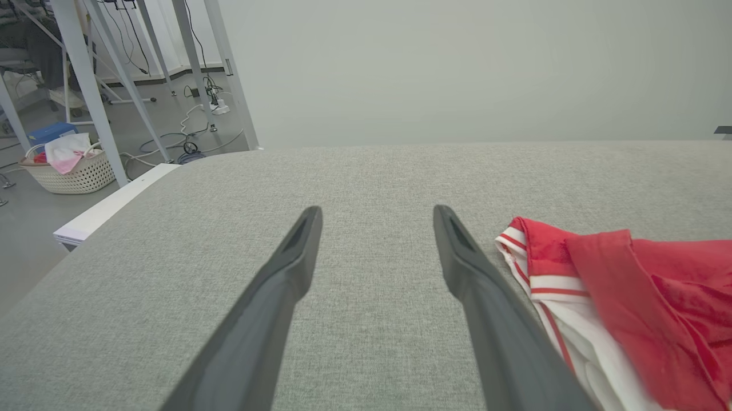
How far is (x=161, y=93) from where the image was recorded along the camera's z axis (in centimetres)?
223.0

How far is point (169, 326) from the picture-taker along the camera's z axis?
0.664ft

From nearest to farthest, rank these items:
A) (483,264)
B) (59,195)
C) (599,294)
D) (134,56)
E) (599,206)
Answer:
(483,264), (599,294), (599,206), (59,195), (134,56)

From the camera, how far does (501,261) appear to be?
226 millimetres

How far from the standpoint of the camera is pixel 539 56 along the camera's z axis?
55.6 cm

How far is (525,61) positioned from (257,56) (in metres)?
0.566

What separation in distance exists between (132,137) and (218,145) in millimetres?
632

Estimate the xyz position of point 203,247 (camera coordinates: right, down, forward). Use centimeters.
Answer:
(-15.7, 5.0, 26.6)

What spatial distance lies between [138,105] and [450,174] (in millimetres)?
1368

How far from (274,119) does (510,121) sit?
1.843 ft

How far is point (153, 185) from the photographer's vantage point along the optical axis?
0.407 meters

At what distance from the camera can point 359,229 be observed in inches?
10.51

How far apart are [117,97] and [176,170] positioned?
8.687 ft

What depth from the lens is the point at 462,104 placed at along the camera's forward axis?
62.7 cm

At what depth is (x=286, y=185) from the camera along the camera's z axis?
34.2 cm

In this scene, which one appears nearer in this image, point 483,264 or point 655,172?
point 483,264

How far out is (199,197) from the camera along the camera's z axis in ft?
1.125

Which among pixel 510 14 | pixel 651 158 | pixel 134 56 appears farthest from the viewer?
pixel 134 56

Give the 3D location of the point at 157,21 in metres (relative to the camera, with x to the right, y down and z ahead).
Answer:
(-1.692, -1.413, 2.173)

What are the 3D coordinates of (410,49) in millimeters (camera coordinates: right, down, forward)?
(91, -300, 570)

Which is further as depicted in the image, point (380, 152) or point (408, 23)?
point (408, 23)

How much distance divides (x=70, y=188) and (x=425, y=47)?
4.510ft

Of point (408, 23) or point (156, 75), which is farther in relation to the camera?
point (156, 75)
